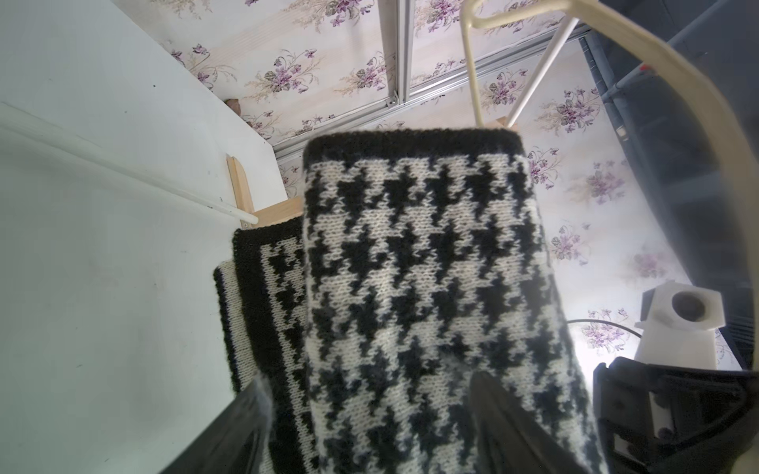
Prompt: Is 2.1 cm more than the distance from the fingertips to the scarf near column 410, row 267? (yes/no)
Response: No

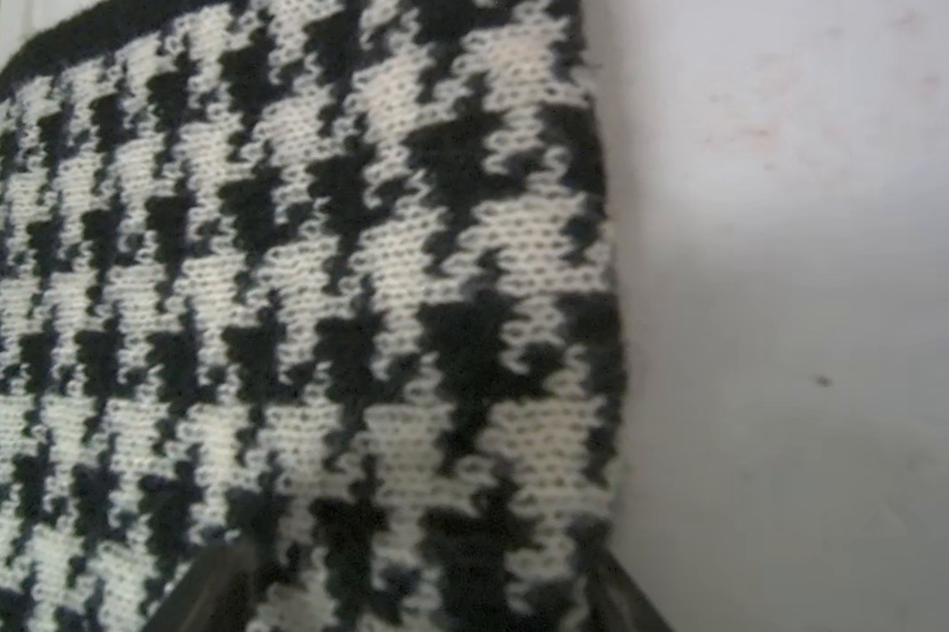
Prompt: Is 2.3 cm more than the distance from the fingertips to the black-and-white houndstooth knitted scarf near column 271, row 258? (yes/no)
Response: No

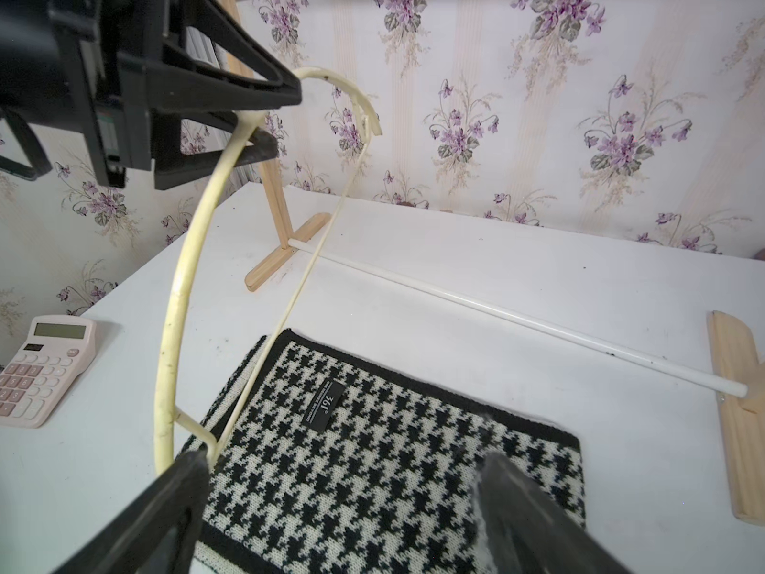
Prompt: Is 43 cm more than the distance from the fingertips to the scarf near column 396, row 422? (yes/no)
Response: Yes

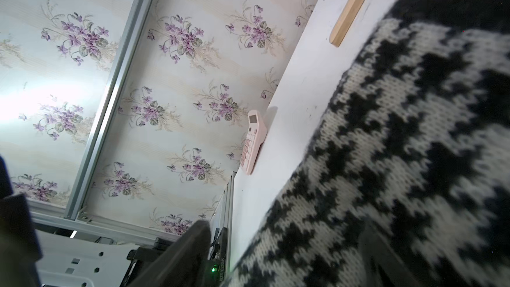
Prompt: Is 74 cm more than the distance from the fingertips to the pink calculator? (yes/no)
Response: Yes

